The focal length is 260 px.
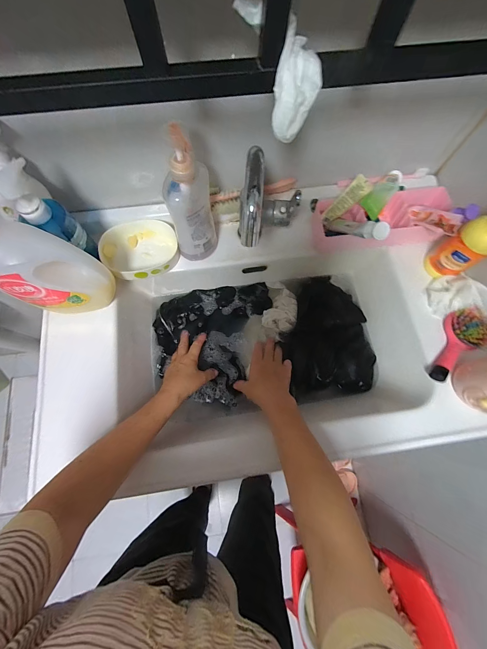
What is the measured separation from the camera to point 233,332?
1.869ft

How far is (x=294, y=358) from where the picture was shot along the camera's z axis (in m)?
0.53

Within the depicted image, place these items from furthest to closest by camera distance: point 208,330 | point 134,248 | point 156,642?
point 208,330 > point 134,248 > point 156,642

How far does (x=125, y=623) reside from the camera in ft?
0.68

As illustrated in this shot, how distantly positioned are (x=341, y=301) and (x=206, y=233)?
1.026 ft

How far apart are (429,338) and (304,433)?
303 mm

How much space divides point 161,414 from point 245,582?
1.462 ft

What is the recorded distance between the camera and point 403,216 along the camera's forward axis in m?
0.49

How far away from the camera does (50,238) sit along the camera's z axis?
0.34 meters

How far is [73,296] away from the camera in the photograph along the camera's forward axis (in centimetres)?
41.4

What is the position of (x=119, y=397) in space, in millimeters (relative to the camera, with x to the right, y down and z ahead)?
(-207, 121, 439)

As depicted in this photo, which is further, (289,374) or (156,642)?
(289,374)

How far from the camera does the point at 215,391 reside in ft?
1.73

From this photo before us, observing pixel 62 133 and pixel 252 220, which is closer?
pixel 252 220

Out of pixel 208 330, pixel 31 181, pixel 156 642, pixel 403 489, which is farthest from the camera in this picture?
pixel 403 489

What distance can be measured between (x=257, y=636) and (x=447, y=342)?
0.49m

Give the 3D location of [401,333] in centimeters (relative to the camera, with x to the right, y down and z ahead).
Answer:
(30.5, 1.7, 50.9)

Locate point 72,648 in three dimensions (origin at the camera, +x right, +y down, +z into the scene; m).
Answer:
(-0.120, 0.227, 0.184)

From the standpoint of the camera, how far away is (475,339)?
17.41 inches

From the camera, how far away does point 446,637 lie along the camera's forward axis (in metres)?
0.62

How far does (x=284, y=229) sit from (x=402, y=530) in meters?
1.09

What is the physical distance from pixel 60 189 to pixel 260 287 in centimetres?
40.6

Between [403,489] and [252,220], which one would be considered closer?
[252,220]
